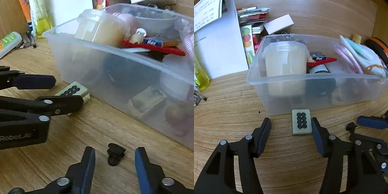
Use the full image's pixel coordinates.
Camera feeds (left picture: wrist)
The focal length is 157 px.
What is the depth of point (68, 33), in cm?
17.8
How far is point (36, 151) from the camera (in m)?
0.143
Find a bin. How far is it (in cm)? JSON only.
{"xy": [191, 82], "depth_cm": 8.6}
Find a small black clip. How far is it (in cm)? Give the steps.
Location: (115, 153)
Edge pixels: (113, 166), (117, 144)
Size in pixels = √((117 − 113)² + (166 − 144)²) = 22 px
Actual size ≈ 2.0 cm
Distance = focal length × actual size / size in pixels = 157 × 2.0 / 22 = 14.3 cm
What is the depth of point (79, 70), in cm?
16.3
